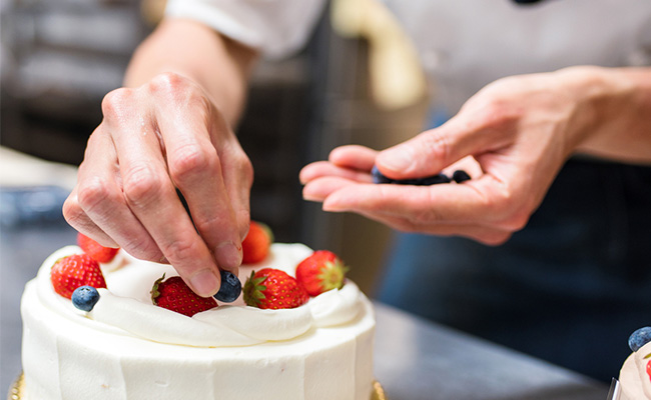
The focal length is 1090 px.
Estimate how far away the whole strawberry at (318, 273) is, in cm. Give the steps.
Endpoints: (303, 287), (341, 260)
Real span ≈ 2.4 cm
Span in pixels = √((341 − 303)² + (287 − 260)²) = 47 px
Depth = focal length × real span ÷ span in pixels = 1090 × 2.4 ÷ 47 = 55.7 cm
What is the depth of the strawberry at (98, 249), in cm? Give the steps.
Endpoints: (76, 239), (116, 256)
Real span ≈ 2.2 cm
Span in pixels = √((116 − 76)² + (256 − 239)²) = 43 px
Depth = focal length × real span ÷ span in pixels = 1090 × 2.2 ÷ 43 = 55.8 cm
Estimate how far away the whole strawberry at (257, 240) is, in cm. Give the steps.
Endpoints: (262, 223), (251, 265)
Real span ≈ 2.4 cm
Span in pixels = √((262 − 251)² + (265 − 223)²) = 43 px
Depth = focal length × real span ÷ span in pixels = 1090 × 2.4 ÷ 43 = 60.8 cm
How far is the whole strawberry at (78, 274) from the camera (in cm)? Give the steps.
Endpoints: (51, 284), (100, 268)
Real span ≈ 2.5 cm
Span in pixels = √((100 − 51)² + (284 − 268)²) = 52 px
Depth = focal length × real span ÷ span in pixels = 1090 × 2.5 ÷ 52 = 52.4 cm
